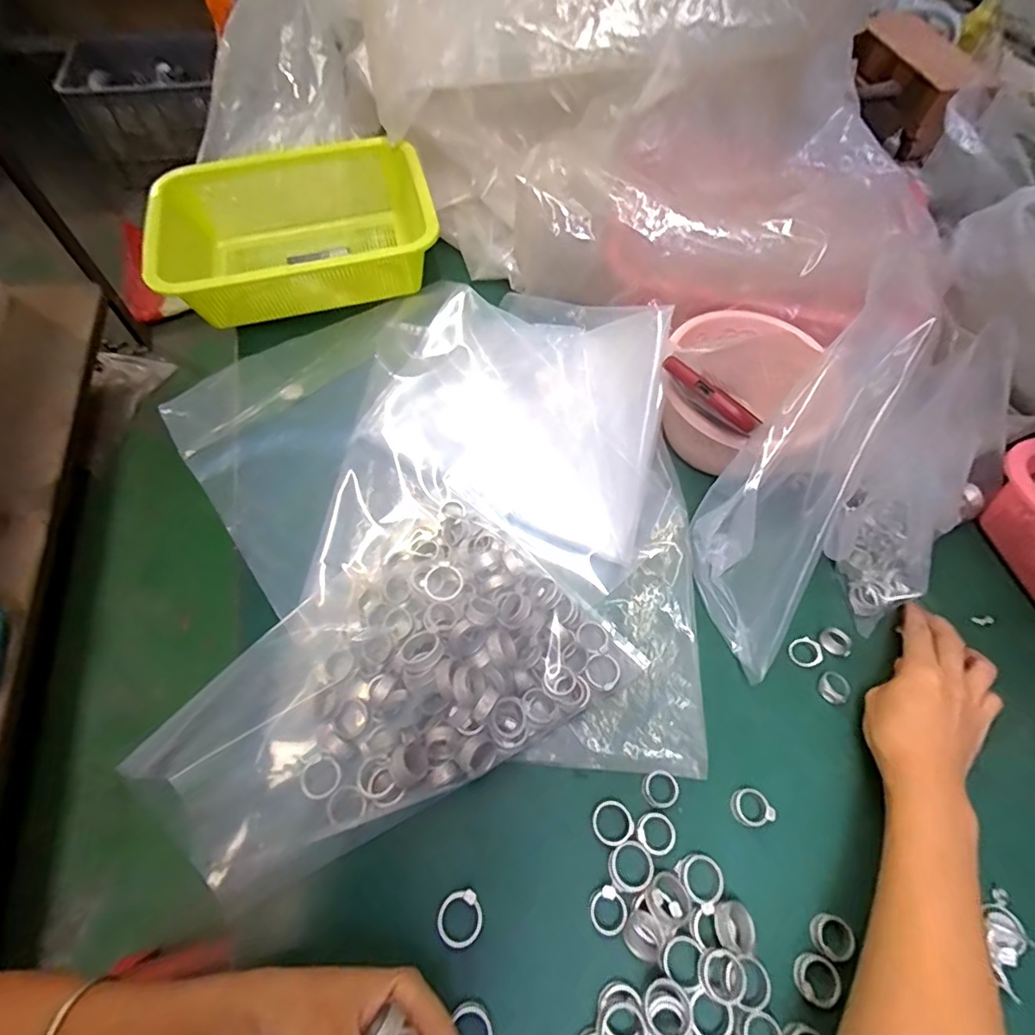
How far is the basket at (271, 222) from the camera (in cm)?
55.3
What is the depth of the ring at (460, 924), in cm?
31.7
